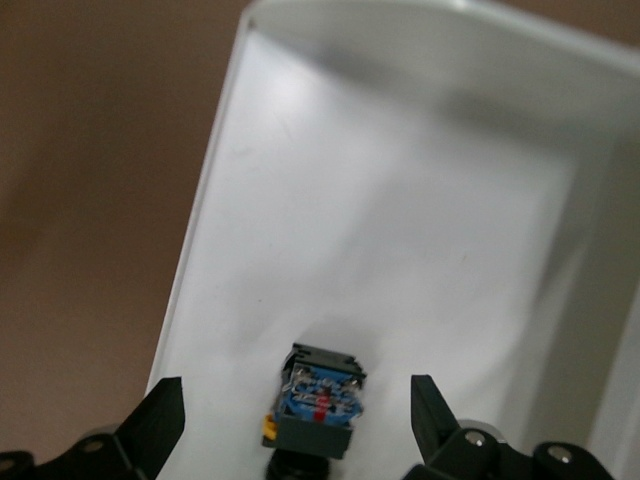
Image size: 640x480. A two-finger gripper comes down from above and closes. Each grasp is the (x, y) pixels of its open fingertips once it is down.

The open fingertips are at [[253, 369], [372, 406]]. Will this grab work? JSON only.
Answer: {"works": true}

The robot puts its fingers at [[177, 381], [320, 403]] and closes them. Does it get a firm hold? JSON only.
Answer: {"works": false, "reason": "finger_hits_object"}

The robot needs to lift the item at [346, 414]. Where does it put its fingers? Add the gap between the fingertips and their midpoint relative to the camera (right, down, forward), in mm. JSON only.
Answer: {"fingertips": [[240, 400], [383, 382]], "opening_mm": 75, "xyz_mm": [-5, 79, 202]}

